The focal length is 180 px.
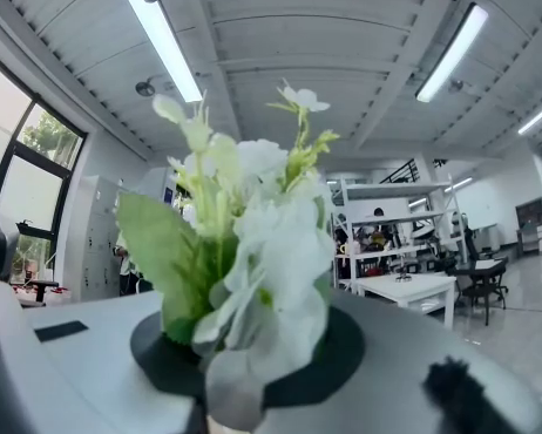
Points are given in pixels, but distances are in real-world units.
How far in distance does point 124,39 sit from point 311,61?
1.938m

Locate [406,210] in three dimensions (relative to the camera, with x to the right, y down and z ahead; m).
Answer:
(4.221, -0.064, 4.920)

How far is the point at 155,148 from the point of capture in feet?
9.287

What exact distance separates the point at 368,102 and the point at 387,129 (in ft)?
2.969

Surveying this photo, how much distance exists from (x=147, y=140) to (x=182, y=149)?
684 mm

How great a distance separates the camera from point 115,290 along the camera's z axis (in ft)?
5.845

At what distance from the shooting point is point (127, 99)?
157.7cm

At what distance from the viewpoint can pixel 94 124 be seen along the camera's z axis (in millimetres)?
1582

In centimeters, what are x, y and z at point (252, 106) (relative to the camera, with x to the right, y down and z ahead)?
(-22.1, -145.2, 203.4)

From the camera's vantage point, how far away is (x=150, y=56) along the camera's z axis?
1109 millimetres

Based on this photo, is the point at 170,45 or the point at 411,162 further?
the point at 411,162

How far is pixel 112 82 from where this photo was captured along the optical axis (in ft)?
4.139

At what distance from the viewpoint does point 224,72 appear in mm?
1398

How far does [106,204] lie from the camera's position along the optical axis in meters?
1.652

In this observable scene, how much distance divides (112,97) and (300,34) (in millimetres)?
2487

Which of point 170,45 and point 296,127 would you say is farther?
point 296,127

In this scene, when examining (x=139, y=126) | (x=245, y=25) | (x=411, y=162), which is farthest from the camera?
(x=411, y=162)

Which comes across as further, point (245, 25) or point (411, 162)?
point (411, 162)

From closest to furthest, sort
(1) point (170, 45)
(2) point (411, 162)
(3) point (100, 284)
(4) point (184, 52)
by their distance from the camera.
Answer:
(1) point (170, 45)
(4) point (184, 52)
(3) point (100, 284)
(2) point (411, 162)

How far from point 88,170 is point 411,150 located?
5364mm

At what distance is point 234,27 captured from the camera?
0.998 meters

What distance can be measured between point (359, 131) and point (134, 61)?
3.248 metres

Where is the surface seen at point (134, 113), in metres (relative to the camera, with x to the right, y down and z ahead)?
(-1.992, -1.456, 1.854)
